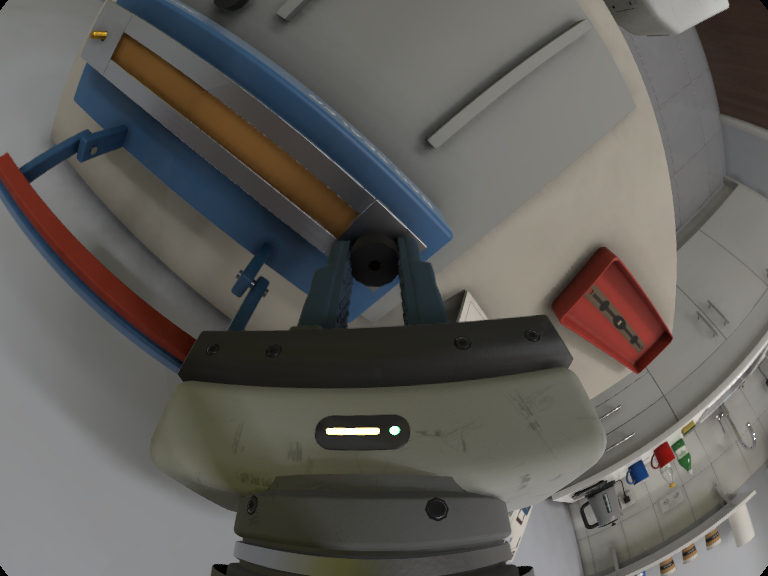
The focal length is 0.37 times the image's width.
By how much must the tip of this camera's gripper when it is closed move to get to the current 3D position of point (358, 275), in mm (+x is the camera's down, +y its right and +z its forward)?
(13, -9, -8)

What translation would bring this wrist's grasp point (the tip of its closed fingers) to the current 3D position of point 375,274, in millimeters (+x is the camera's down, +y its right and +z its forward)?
(12, 1, -8)

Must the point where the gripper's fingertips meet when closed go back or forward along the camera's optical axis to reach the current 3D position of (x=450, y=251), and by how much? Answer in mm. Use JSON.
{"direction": "forward", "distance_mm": 87}

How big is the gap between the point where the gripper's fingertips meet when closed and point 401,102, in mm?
118

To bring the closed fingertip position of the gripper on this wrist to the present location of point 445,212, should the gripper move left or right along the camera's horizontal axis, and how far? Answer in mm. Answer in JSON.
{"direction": "right", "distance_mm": 56}

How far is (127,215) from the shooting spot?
21.9 cm

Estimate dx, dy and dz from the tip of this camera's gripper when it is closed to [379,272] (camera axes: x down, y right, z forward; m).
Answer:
(0.011, 0.003, -0.009)

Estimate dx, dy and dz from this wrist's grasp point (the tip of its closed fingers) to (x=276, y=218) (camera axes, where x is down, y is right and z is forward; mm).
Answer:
(-26, -65, 12)

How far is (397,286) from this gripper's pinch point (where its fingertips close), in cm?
11.1

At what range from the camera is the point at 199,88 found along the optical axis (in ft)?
0.352

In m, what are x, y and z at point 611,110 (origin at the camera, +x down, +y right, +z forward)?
(-0.160, 0.205, 0.163)

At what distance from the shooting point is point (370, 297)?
0.698 feet

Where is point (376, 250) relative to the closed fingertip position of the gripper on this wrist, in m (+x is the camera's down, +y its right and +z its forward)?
(0.000, 0.001, -0.017)

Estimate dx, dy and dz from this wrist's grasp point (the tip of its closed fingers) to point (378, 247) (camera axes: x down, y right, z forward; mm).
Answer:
(-1, 2, -18)

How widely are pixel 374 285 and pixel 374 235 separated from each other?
0.091ft

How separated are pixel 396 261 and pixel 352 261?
0.91 inches

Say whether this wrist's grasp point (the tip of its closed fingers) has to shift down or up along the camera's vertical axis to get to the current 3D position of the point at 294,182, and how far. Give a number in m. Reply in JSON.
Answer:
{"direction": "up", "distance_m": 0.039}

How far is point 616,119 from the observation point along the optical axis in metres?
0.167

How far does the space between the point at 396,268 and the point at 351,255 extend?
0.082ft

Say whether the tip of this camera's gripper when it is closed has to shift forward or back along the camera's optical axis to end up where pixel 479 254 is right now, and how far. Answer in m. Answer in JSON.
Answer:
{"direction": "forward", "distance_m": 0.098}
